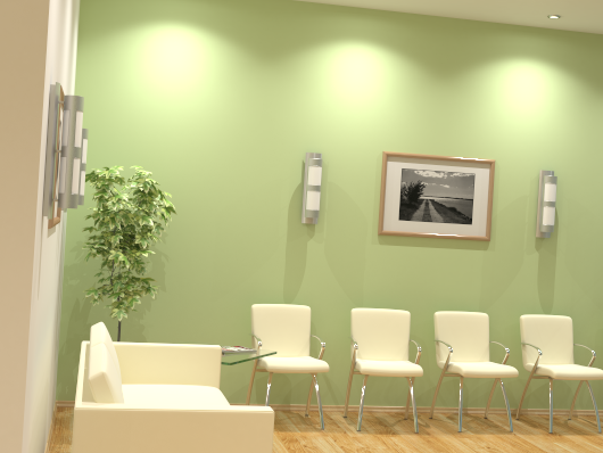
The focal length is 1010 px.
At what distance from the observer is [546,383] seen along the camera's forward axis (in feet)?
28.7

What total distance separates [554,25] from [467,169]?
1.43 meters

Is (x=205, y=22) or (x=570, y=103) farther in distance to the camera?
(x=570, y=103)

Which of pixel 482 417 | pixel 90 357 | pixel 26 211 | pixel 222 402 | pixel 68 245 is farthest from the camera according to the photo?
pixel 482 417

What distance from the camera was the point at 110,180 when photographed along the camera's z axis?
23.0ft

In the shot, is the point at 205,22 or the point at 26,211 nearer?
the point at 26,211

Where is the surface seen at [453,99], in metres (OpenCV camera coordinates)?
(1.29, -1.08, 8.51)

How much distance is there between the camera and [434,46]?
8.46 metres

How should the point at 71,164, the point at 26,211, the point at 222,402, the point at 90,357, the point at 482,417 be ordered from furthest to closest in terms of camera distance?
the point at 482,417 > the point at 222,402 > the point at 90,357 > the point at 71,164 > the point at 26,211

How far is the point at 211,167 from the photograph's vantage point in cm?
812

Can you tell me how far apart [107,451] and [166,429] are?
0.87 feet

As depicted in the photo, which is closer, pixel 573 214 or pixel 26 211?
pixel 26 211

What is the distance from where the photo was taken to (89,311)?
26.1 ft

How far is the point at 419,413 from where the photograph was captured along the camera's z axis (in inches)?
334

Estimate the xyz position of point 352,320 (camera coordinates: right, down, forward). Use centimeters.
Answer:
(41, 76, 817)

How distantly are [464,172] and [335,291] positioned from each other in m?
1.51

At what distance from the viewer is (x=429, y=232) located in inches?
334

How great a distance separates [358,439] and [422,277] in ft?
5.58

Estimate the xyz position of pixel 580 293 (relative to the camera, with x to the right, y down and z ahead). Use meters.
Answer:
(2.45, 0.58, 8.79)

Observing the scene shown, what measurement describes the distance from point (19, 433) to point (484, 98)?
5.67m

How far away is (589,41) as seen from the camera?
8.73 metres

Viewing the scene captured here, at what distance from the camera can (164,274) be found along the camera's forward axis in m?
8.07

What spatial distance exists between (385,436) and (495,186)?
242cm
